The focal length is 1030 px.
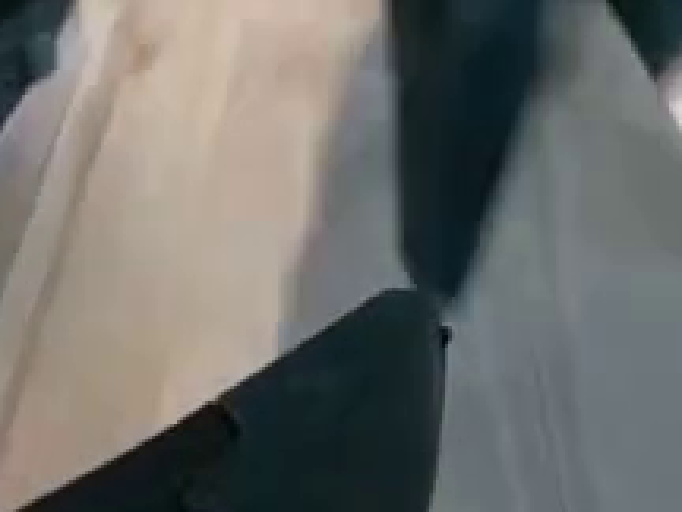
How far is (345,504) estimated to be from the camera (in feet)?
0.257

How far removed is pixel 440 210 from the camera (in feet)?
0.456

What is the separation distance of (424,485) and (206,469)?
0.033 metres

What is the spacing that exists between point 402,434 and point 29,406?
0.337m

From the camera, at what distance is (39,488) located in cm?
38.9

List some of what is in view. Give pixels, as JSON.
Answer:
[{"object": "hat", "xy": [674, 352]}]

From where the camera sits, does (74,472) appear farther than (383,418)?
Yes

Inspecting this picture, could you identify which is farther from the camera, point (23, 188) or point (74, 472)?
point (23, 188)

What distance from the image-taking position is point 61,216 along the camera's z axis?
45.1cm

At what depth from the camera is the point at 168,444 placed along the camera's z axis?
0.075 meters

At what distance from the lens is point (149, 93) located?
0.488 metres

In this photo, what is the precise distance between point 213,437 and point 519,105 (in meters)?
0.077

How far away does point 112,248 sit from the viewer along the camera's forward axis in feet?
1.455

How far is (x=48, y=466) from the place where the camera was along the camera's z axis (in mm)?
393

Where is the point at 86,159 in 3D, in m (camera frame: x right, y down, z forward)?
(-0.103, -0.042, 0.468)

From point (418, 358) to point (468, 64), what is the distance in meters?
0.053

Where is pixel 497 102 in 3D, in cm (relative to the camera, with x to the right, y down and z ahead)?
(2.1, -2.0, 13.6)
